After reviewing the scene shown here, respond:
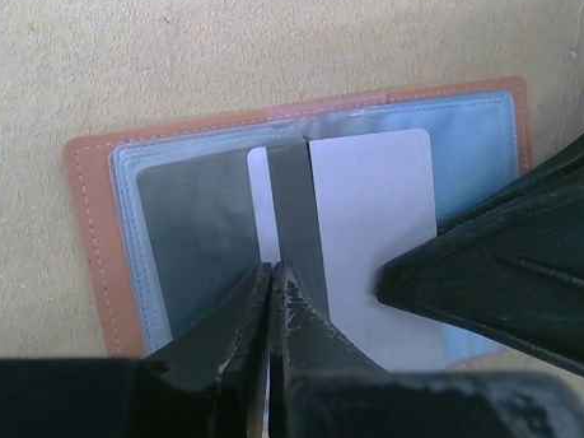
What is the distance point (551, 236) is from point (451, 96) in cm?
6.4

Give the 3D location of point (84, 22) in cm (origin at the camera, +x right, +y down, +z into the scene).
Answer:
(-5.7, -5.4, 13.3)

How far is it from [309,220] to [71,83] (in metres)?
0.080

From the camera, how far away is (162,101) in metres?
0.143

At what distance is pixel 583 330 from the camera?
0.453 feet

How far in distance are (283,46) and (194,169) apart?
4.7cm

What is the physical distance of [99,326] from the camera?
149 mm

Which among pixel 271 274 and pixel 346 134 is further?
pixel 346 134

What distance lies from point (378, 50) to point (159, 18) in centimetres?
7.1

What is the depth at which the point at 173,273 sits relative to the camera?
0.151 metres

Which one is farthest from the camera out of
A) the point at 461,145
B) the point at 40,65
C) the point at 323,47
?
the point at 461,145

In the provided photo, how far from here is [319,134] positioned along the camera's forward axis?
0.523ft

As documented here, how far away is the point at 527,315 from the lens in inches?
5.56

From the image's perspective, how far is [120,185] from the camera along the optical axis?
14.3 cm

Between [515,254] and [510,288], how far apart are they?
0.034ft

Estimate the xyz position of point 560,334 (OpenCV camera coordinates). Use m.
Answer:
(0.076, 0.032, 0.140)

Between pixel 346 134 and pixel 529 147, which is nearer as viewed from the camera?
pixel 346 134

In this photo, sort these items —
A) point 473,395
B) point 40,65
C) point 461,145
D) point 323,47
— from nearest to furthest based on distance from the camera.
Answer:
point 473,395 → point 40,65 → point 323,47 → point 461,145

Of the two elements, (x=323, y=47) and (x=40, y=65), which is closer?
(x=40, y=65)

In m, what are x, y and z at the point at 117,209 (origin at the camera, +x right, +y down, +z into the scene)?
(-0.051, -0.003, 0.144)

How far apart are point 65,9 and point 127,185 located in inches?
1.98

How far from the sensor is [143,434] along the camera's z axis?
0.116ft

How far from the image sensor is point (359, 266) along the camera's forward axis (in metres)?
0.162
